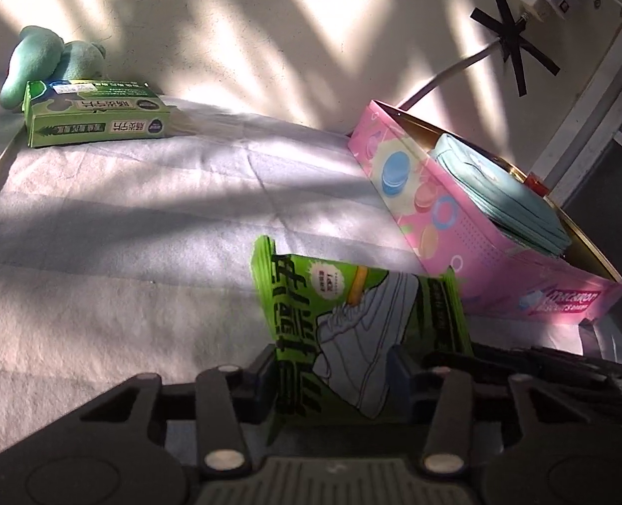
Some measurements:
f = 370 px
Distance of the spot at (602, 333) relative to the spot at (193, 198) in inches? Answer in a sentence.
Measured point to point, the spot at (193, 198) and the spot at (602, 333) are 19.7 inches apart.
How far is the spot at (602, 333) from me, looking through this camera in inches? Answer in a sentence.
The estimated depth of the spot at (602, 333) from the camera is 14.6 inches.
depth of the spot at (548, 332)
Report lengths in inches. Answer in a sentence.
The spot at (548, 332) appears at a camera distance of 12.2 inches.
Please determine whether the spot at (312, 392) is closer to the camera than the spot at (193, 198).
Yes.
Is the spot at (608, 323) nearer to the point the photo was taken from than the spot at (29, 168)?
No.
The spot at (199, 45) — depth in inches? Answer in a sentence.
The distance from the camera to the spot at (199, 45) is 14.5 inches.
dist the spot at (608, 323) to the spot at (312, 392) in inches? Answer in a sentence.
The vector from the spot at (608, 323) to the spot at (312, 392) has a length of 20.1 inches.
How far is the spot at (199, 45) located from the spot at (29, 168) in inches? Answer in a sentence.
The straight-line distance between the spot at (199, 45) and the spot at (29, 168) is 10.0 inches.
